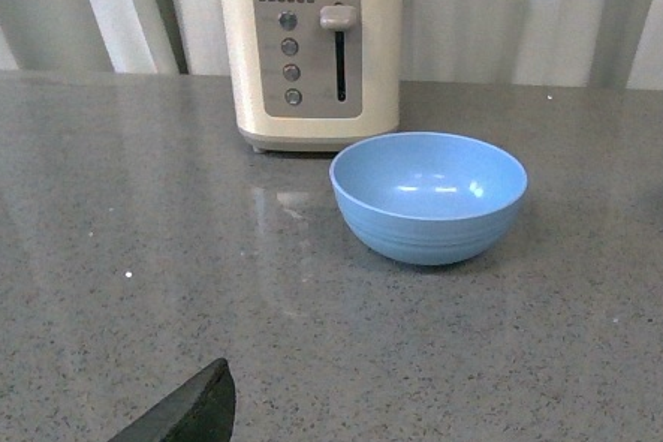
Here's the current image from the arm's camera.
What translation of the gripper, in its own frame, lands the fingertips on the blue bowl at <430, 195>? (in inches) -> Left by 0.1 inches, then down by 5.0 inches, then forward by 14.2 inches
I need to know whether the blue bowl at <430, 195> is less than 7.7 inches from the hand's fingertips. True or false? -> False
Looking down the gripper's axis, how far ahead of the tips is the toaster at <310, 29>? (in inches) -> 17.0 inches
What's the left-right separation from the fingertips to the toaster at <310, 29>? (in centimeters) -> Left by 9.8 centimeters
